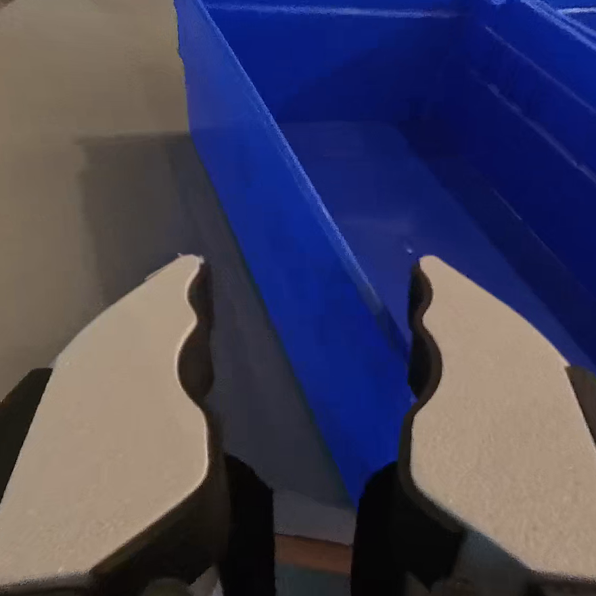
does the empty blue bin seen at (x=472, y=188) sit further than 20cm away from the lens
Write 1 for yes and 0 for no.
1
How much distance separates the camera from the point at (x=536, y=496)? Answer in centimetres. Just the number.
6.9
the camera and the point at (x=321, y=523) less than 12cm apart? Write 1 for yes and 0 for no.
0
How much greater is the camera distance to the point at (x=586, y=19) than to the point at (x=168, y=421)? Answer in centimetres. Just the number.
35.5
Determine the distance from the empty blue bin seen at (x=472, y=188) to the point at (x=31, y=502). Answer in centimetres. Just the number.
35.0
